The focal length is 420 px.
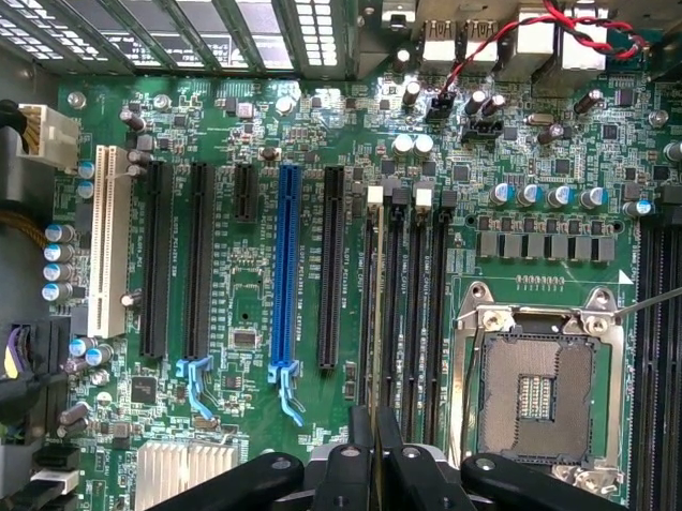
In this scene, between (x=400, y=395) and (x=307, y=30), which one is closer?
(x=307, y=30)

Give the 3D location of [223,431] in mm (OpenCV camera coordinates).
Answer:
(-56, 83, 197)

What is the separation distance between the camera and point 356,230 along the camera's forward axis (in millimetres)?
197

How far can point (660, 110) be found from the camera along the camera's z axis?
19.3cm

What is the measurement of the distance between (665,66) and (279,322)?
205mm

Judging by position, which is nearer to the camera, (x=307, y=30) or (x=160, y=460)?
(x=307, y=30)

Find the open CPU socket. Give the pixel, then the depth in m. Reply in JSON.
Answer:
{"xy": [533, 394], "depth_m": 0.191}

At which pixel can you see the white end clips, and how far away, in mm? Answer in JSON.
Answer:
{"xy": [424, 197], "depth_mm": 177}

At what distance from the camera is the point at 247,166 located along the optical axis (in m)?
0.194

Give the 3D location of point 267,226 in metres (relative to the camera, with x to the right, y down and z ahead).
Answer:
(-0.035, -0.014, 0.199)

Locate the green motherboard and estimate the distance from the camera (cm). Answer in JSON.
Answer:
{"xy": [245, 310], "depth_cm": 19.8}

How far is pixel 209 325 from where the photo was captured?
19.9 cm

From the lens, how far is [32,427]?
0.179m

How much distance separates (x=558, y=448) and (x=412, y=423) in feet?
0.221

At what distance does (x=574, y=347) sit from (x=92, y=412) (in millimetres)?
229

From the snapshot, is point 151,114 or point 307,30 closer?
point 307,30

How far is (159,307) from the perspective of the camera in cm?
19.4

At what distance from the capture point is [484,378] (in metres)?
0.192

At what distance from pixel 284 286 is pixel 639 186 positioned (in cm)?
16.9

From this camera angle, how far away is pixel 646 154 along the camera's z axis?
192mm
